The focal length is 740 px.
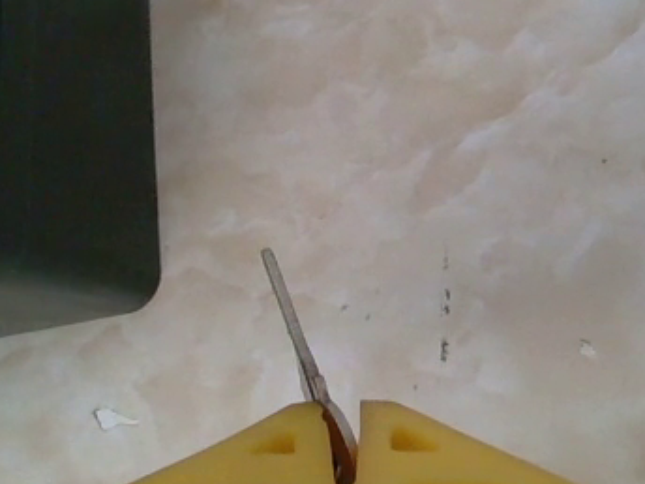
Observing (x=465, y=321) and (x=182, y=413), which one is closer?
(x=465, y=321)

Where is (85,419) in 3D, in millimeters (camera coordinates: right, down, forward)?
(-80, 59, 255)

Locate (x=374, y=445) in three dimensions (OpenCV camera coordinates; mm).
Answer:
(6, 22, 82)

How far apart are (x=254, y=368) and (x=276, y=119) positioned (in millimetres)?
84

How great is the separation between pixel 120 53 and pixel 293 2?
0.211 ft

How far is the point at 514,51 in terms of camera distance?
23.2 cm

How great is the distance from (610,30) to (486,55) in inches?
1.52

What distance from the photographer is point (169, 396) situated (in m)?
0.247

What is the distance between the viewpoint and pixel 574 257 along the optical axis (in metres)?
0.215

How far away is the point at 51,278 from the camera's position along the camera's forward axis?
204 mm

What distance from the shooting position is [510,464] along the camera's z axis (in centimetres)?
7.7

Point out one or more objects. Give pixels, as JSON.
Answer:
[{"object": "key", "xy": [299, 338]}]

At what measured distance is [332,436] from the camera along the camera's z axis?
0.273 ft

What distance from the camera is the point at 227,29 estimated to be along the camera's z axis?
26.9cm

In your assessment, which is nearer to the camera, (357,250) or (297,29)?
(357,250)

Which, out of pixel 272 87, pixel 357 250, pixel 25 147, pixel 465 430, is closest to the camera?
pixel 25 147

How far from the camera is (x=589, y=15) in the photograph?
0.744 ft

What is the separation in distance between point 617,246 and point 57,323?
185 millimetres
